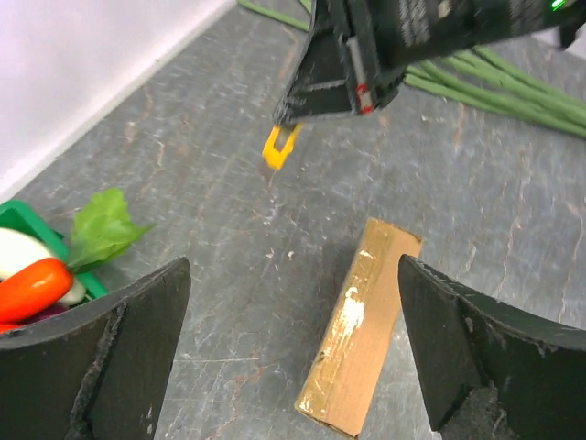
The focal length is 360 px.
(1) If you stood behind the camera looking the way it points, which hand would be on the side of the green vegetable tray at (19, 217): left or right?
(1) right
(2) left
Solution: (2)
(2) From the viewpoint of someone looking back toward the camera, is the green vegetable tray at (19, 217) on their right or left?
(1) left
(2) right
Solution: (2)
